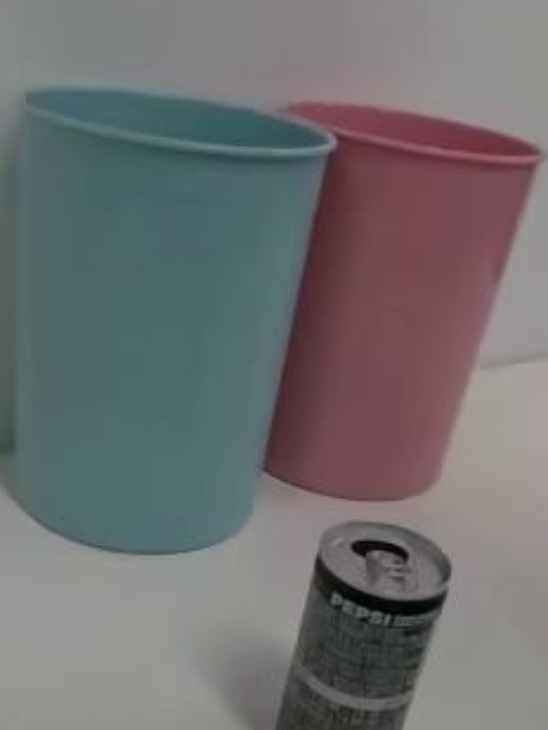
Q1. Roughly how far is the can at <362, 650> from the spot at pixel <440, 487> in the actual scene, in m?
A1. 0.322 meters

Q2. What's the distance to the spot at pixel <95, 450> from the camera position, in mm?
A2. 497 millimeters

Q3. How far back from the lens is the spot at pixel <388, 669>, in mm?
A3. 351 millimeters

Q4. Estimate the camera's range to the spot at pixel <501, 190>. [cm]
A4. 55.8 centimeters

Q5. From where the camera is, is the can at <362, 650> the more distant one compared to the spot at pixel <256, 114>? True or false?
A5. false

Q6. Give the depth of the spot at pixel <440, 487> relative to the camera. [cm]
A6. 65.7 centimeters

